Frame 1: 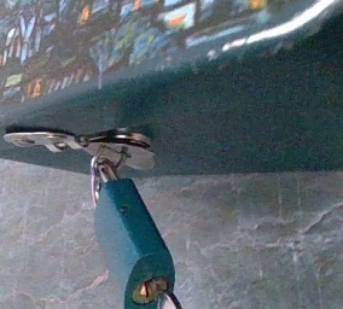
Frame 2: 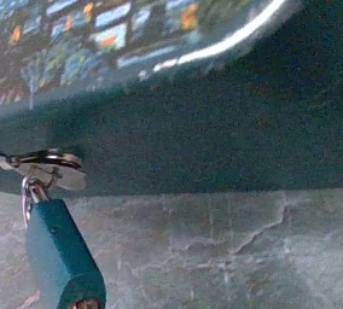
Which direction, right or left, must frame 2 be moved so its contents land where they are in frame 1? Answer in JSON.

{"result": "right"}

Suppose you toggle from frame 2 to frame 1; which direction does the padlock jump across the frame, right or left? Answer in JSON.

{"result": "right"}

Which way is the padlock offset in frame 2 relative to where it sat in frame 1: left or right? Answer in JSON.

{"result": "left"}

